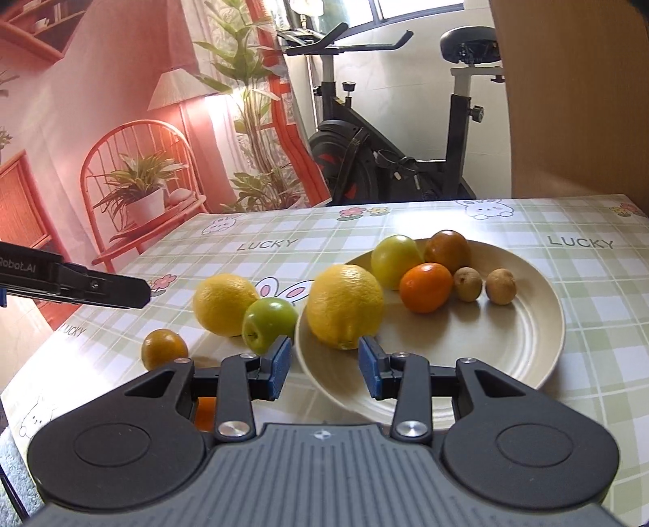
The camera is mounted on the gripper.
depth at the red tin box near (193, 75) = red tin box not found
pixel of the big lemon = (344, 306)
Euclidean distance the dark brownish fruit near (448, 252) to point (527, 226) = 0.16 metres
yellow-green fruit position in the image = (396, 260)
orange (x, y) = (425, 287)
